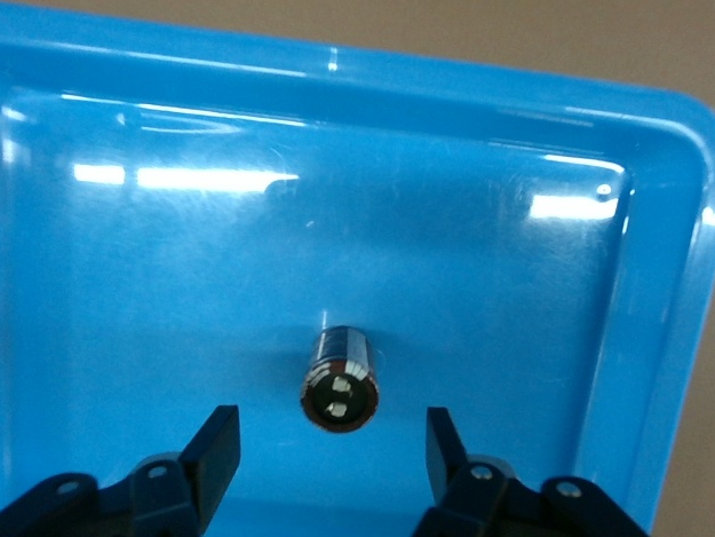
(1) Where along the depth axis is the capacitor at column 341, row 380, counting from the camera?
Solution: approx. 17 cm
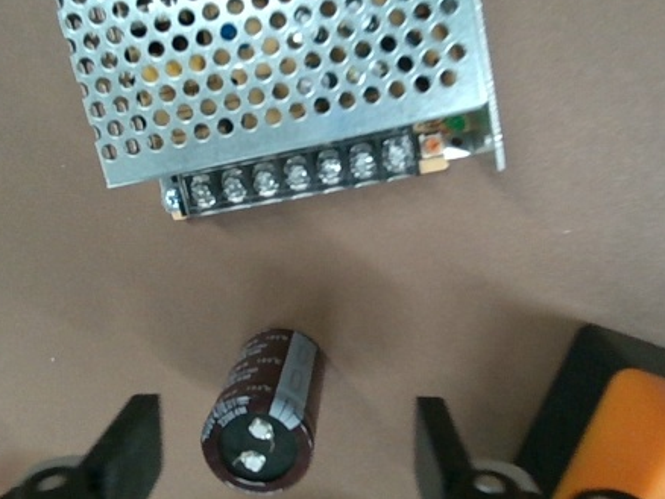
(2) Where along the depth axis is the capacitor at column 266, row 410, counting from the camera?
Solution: approx. 14 cm
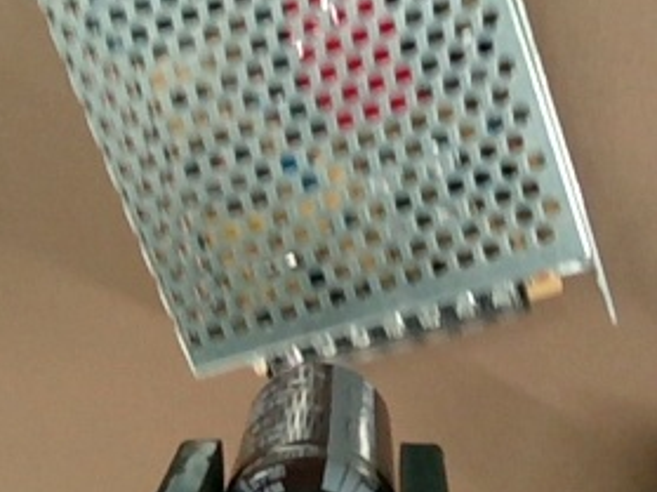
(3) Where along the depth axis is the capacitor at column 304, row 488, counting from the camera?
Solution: approx. 15 cm
